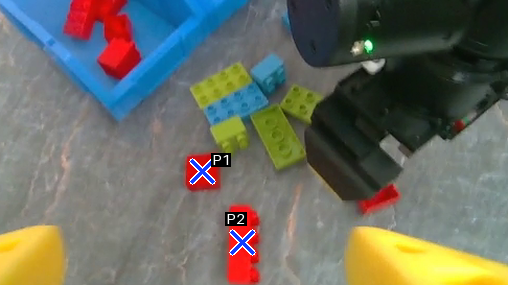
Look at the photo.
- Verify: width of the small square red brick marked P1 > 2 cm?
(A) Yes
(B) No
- A
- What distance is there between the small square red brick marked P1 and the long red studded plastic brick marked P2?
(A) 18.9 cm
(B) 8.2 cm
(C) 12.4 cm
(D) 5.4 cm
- B
